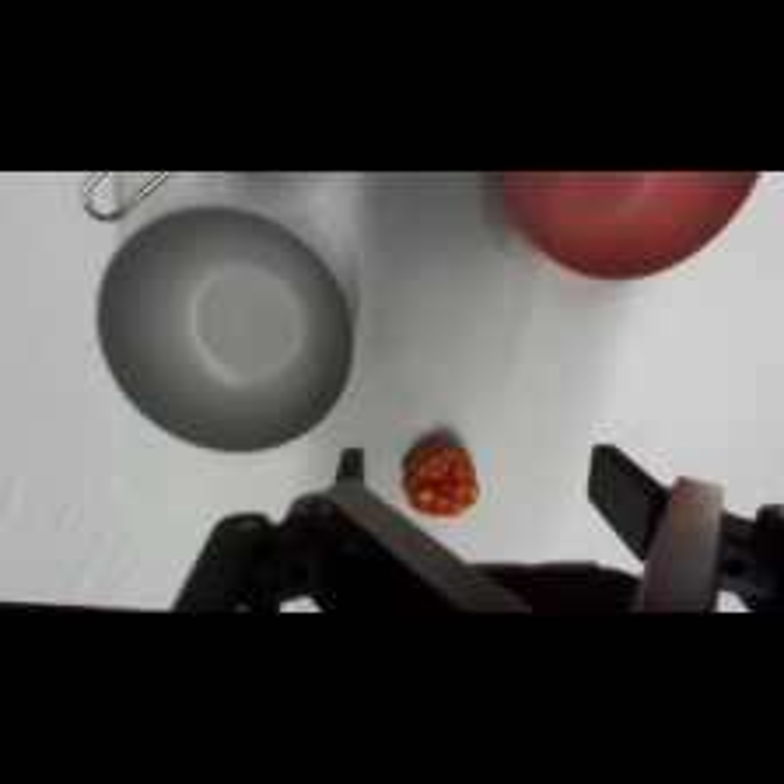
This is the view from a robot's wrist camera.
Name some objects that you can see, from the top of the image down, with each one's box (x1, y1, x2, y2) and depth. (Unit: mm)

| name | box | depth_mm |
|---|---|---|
| red bowl | [500, 172, 760, 280] | 337 |
| metal wire utensil | [80, 172, 175, 224] | 279 |
| gray bowl | [98, 210, 354, 452] | 351 |
| orange patterned ball | [402, 441, 480, 518] | 349 |

